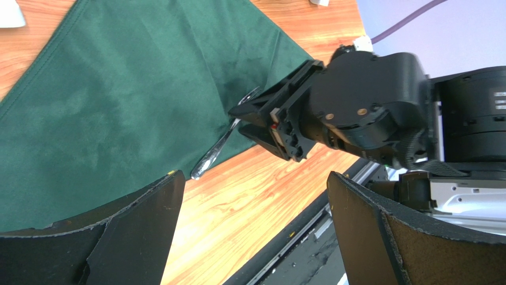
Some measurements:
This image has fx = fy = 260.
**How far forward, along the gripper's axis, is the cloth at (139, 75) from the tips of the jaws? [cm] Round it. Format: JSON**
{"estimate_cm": 16}

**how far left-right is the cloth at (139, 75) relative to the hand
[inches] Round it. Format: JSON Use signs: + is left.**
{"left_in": 5}

